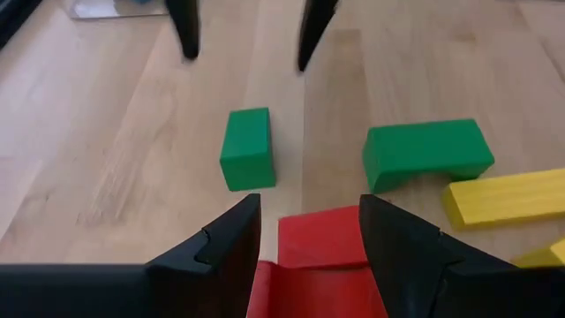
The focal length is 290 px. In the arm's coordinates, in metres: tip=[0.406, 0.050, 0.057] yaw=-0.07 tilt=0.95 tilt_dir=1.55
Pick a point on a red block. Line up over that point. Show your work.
Red block: pixel (322, 238)
Going straight down, the gripper lands at: (311, 250)
Error right in the picture ≈ 0.006 m
Error up in the picture ≈ 0.005 m
Picture right, in the arm's axes = (cos(yaw), sin(yaw)) = (cos(-0.07), sin(-0.07)) = (0.998, -0.070)
Picture up, in the arm's axes = (-sin(yaw), cos(yaw)) = (0.070, 0.998)
Move = error right × picture right + error up × picture up = 0.006 × (0.998, -0.070) + 0.005 × (0.070, 0.998) = (0.006, 0.005) m
New position = tip + move = (0.406, 0.050) + (0.006, 0.005) = (0.412, 0.055) m
Length of the move = √(0.006² + 0.005²) = 0.008 m
Already lined up (within 0.02 m)? 0.008 < 0.02, so yes
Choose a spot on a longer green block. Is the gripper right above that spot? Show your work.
Longer green block: pixel (427, 154)
Going straight down, the gripper lands at: (311, 250)
Error right in the picture ≈ 0.064 m
Error up in the picture ≈ 0.044 m
Picture right, in the arm's axes = (cos(yaw), sin(yaw)) = (cos(-0.07), sin(-0.07)) = (0.998, -0.070)
Picture up, in the arm's axes = (-sin(yaw), cos(yaw)) = (0.070, 0.998)
Move = error right × picture right + error up × picture up = 0.064 × (0.998, -0.070) + 0.044 × (0.070, 0.998) = (0.067, 0.039) m
New position = tip + move = (0.406, 0.050) + (0.067, 0.039) = (0.473, 0.089) m
Length of the move = √(0.067² + 0.039²) = 0.078 m
Lined up (within 0.02 m)? 0.078 ≥ 0.02, so no
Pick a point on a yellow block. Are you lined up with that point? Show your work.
Yellow block: pixel (507, 196)
Going straight down, the gripper lands at: (311, 250)
Error right in the picture ≈ 0.107 m
Error up in the picture ≈ 0.025 m
Picture right, in the arm's axes = (cos(yaw), sin(yaw)) = (cos(-0.07), sin(-0.07)) = (0.998, -0.070)
Picture up, in the arm's axes = (-sin(yaw), cos(yaw)) = (0.070, 0.998)
Move = error right × picture right + error up × picture up = 0.107 × (0.998, -0.070) + 0.025 × (0.070, 0.998) = (0.109, 0.017) m
New position = tip + move = (0.406, 0.050) + (0.109, 0.017) = (0.515, 0.067) m
Length of the move = √(0.109² + 0.017²) = 0.110 m
Lined up (within 0.02 m)? 0.110 ≥ 0.02, so no
